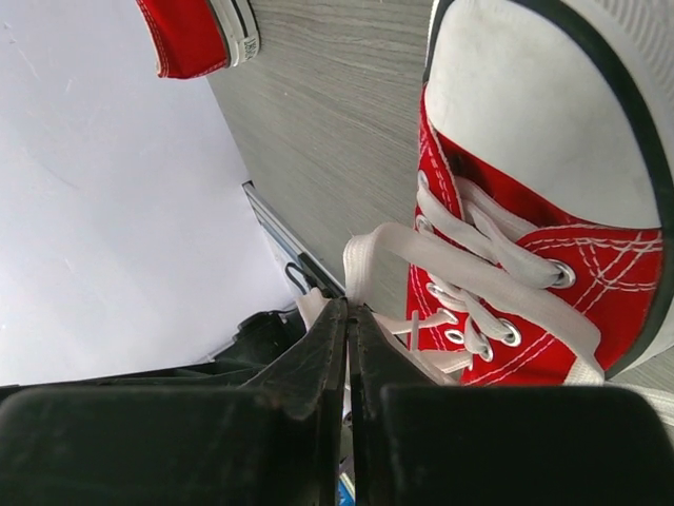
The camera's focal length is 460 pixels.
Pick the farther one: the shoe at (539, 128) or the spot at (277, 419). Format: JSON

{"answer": "shoe at (539, 128)"}

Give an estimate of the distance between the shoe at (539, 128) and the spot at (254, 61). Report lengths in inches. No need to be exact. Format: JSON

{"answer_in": 13}

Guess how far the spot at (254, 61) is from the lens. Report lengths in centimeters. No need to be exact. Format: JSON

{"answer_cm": 37}

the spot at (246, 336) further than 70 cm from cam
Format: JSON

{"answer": false}

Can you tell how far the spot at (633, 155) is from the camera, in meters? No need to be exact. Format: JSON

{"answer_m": 0.08}

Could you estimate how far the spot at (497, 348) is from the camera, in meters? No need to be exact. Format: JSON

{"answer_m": 0.14}

